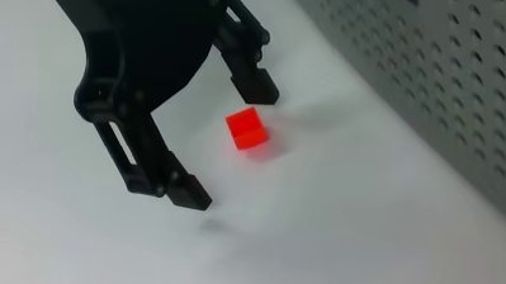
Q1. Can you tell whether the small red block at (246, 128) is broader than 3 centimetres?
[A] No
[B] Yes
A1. [A]

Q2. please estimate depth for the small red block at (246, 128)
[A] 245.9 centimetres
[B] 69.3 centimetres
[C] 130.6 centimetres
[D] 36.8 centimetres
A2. [D]

